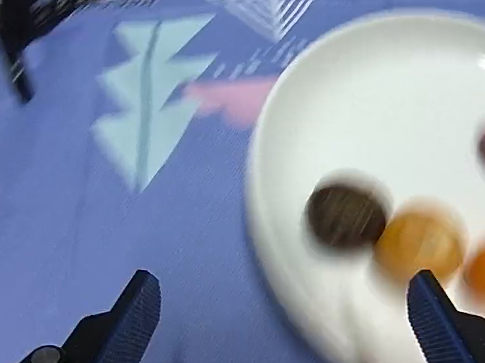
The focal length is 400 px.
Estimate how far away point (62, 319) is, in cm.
19.7
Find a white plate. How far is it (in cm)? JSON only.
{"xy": [395, 96], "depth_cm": 25.8}
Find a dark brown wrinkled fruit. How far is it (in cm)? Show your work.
Pixel: (348, 217)
Edges: (306, 216), (386, 216)
Span in the image = 386 - 306 = 80 px
True span ≈ 3.9 cm
Depth = focal length * true span / span in the image = 400 * 3.9 / 80 = 19.5 cm
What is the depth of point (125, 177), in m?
0.246
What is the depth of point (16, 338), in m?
0.189
